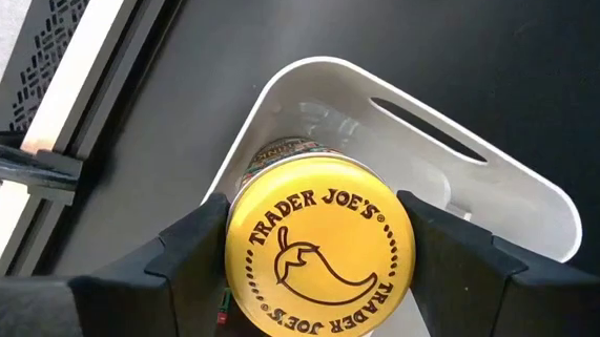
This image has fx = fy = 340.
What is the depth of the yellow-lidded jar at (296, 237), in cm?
8.4
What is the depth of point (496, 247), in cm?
6.9
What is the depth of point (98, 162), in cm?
22.9
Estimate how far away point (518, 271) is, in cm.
5.9
